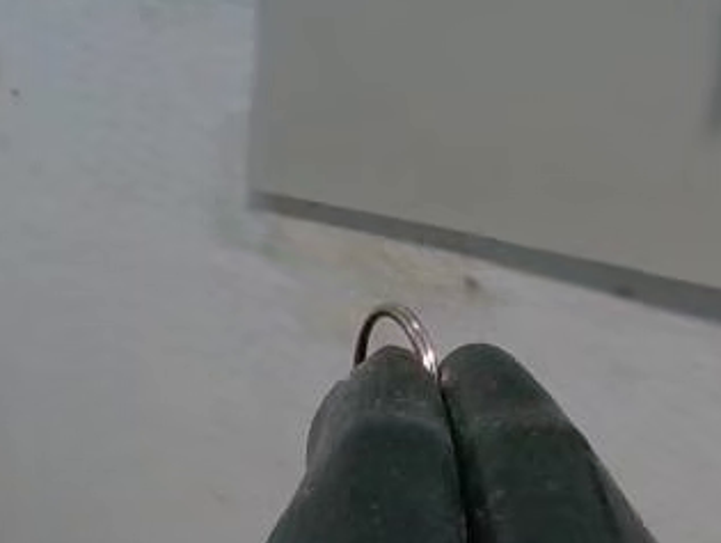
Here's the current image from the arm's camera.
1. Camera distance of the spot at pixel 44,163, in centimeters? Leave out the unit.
39.9
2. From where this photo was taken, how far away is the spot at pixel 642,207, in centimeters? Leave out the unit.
28.2
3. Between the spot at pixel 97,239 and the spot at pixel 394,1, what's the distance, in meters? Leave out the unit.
0.170
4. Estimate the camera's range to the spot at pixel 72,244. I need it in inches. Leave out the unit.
15.9
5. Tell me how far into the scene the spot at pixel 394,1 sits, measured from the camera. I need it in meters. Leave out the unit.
0.303
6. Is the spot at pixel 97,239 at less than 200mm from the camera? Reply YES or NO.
NO
